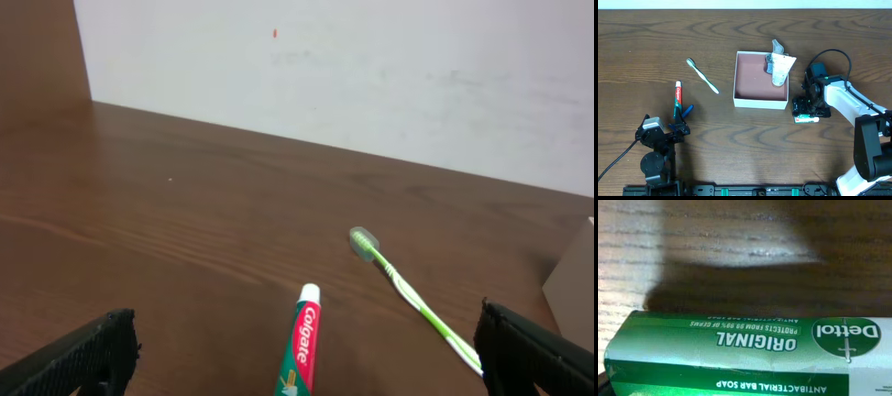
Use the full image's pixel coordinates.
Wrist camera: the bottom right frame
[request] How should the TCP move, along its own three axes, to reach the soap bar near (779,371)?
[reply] 1 mm to the right, 24 mm up and 19 mm back, gripper frame.
